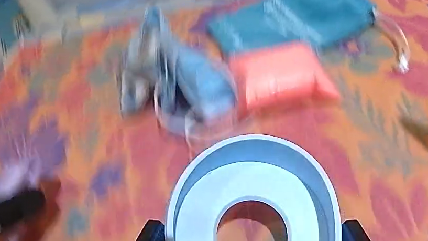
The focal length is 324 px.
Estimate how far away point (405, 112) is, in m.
0.18
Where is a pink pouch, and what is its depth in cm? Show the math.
Pixel: (280, 81)
Endpoints: (236, 83), (323, 69)
Size in the image = sqrt((323 - 236)**2 + (83 - 69)**2) = 88 px
True size ~ 5.4 cm
Depth = focal length * true size / size in the image = 324 * 5.4 / 88 = 19.9 cm
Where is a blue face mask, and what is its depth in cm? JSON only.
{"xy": [198, 81], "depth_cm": 19.8}
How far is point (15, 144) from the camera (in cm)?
25.9
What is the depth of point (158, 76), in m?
0.20
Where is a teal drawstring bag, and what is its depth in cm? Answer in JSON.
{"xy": [292, 14], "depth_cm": 25.9}
